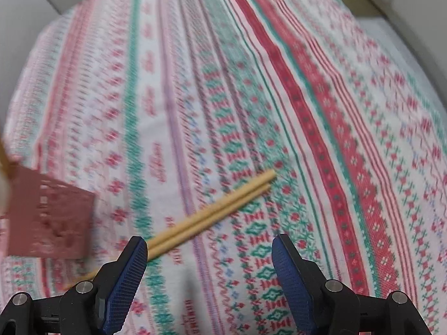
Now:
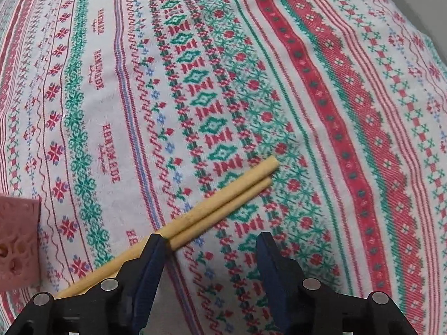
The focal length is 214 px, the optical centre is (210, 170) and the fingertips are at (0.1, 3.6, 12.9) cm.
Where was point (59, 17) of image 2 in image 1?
[113, 51]
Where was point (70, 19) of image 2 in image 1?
[123, 55]
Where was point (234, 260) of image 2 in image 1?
[242, 240]
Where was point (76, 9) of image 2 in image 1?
[128, 47]
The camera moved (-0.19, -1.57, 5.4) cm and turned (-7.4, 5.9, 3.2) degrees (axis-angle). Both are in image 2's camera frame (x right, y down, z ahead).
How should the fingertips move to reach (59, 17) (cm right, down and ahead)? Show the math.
Same point in image 1: (113, 51)
Lens distortion: too large to triangulate
Depth by eye ≈ 13.5 cm
Right of the camera ≈ -15.6 cm
Down from the camera ≈ -15.7 cm
From the fingertips = (right, down, depth) − fingertips = (-15.6, -15.7, 13.5) − (0.1, 3.6, 12.9) = (-15.7, -19.3, 0.6) cm
If I closed now, would that point be between the fingertips? no
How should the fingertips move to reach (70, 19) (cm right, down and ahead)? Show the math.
Same point in image 1: (123, 55)
Lens distortion: too large to triangulate
Depth by eye ≈ 13.4 cm
Right of the camera ≈ -13.5 cm
Down from the camera ≈ -14.5 cm
From the fingertips = (right, down, depth) − fingertips = (-13.5, -14.5, 13.4) − (0.1, 3.6, 12.9) = (-13.6, -18.1, 0.5) cm
If I closed now, would that point be between the fingertips? no
